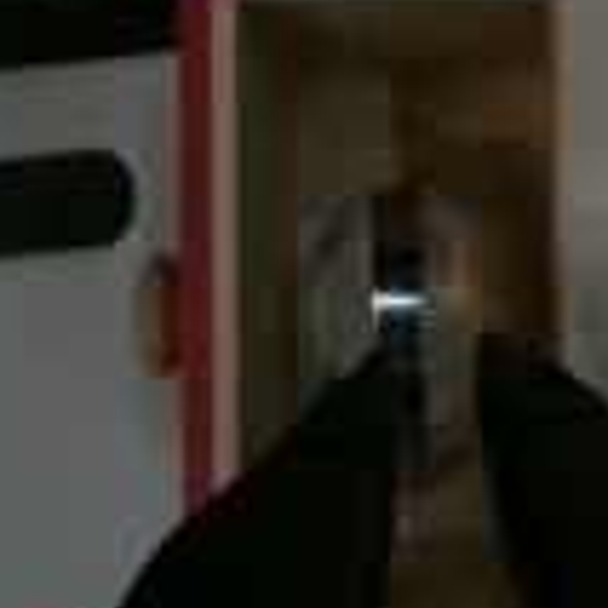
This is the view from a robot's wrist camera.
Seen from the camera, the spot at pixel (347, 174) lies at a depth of 27.3 centimetres.
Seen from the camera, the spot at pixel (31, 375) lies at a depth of 29.0 centimetres.
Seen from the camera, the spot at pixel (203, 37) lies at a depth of 19.4 centimetres.
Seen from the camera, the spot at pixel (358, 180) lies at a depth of 27.2 centimetres.
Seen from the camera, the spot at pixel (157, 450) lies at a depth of 28.6 centimetres.
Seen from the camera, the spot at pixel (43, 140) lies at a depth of 28.9 centimetres.
